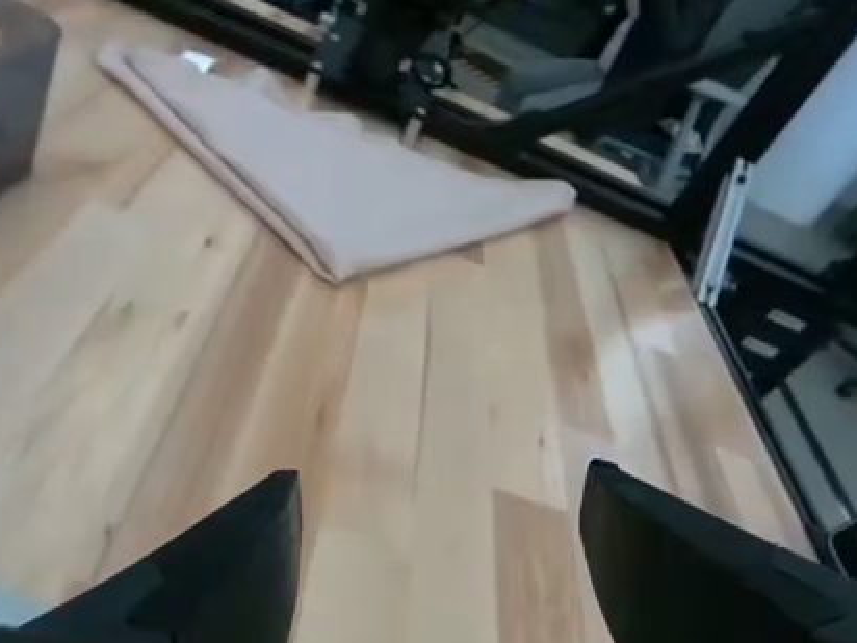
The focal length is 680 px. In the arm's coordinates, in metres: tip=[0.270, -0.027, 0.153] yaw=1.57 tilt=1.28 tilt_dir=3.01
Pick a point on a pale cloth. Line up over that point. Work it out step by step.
Pale cloth: pixel (365, 204)
Spot straight below the gripper: below the image
Gap right in the image ≈ 0.035 m
Gap up in the image ≈ 0.402 m
Image right, in the arm's axes = (cos(yaw), sin(yaw)) = (cos(1.57), sin(1.57)) = (0.001, 1.000)
Image up, in the arm's axes = (-sin(yaw), cos(yaw)) = (-1.000, 0.001)
Move = gap right × image right + gap up × image up = 0.035 × (0.001, 1.000) + 0.402 × (-1.000, 0.001) = (-0.402, 0.035) m
New position = tip + move = (0.270, -0.027) + (-0.402, 0.035) = (-0.132, 0.008) m
Length of the move = √((-0.402)² + 0.035²) = 0.404 m
Lined up to begin with (within 0.02 m)? 0.404 ≥ 0.02, so no
